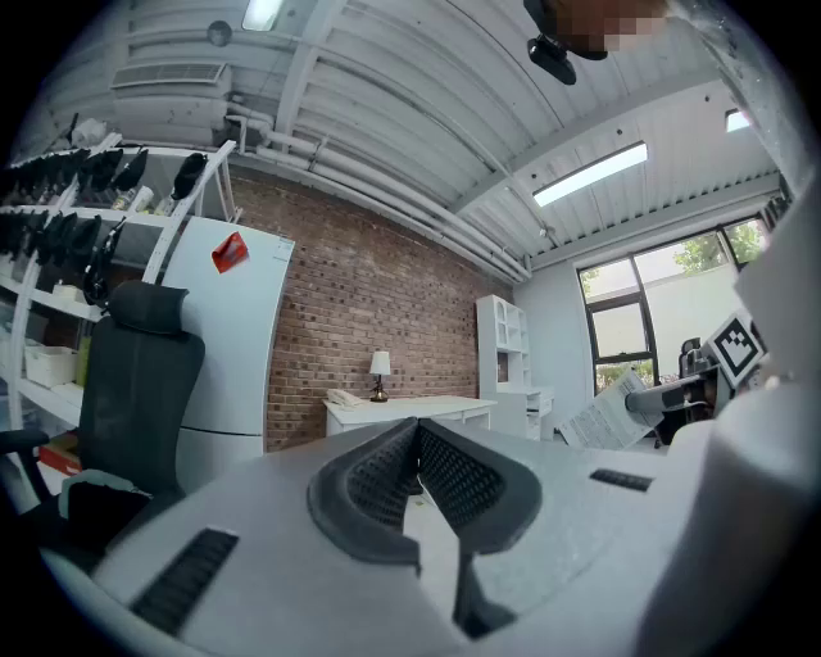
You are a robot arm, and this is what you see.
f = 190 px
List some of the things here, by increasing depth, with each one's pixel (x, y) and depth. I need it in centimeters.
1. white telephone: [347, 401]; 111.3 cm
2. white desk: [472, 412]; 129.8 cm
3. table lamp: [380, 365]; 139.4 cm
4. white cabinet: [522, 409]; 166.8 cm

